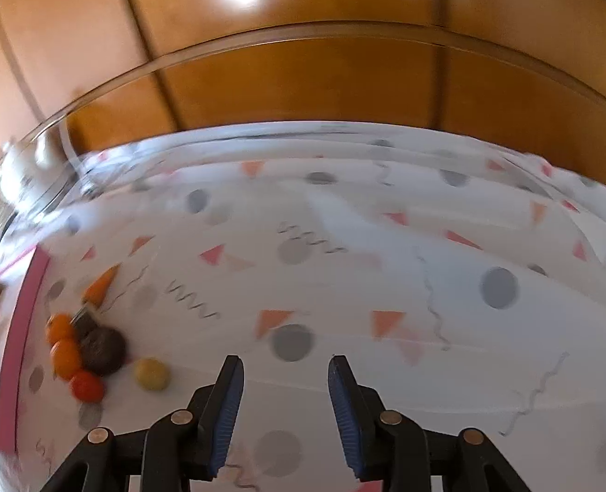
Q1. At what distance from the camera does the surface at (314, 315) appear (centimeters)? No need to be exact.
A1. 21 centimeters.

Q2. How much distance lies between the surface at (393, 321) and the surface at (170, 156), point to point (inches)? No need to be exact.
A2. 15 inches.

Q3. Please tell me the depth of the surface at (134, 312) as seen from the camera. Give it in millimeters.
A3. 228 millimeters.

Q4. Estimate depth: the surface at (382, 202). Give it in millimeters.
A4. 261 millimeters.

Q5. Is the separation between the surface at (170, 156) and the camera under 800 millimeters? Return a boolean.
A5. True

